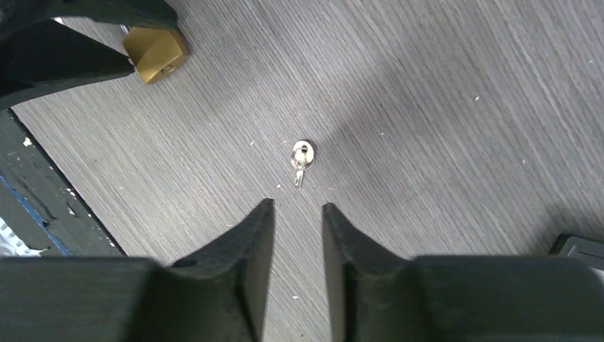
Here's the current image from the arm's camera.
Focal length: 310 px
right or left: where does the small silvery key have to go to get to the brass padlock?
left
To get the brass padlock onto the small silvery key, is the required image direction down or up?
down
